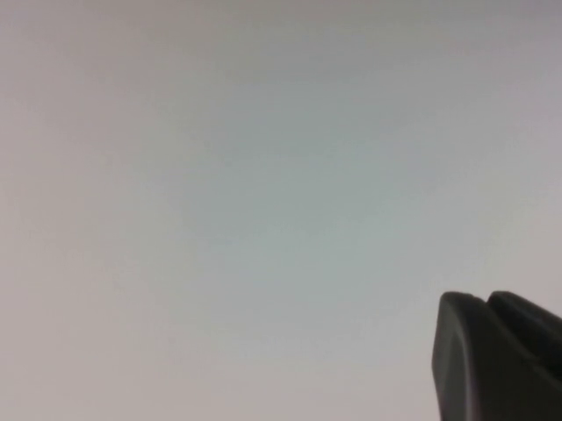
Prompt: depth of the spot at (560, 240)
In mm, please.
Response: 464 mm

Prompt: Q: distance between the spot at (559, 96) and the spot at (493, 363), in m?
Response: 0.434 m

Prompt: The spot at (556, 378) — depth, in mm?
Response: 80 mm

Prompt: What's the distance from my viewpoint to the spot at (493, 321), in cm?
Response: 9.5 cm

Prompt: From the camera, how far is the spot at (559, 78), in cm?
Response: 44.3 cm

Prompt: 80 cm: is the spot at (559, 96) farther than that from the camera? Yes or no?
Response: no

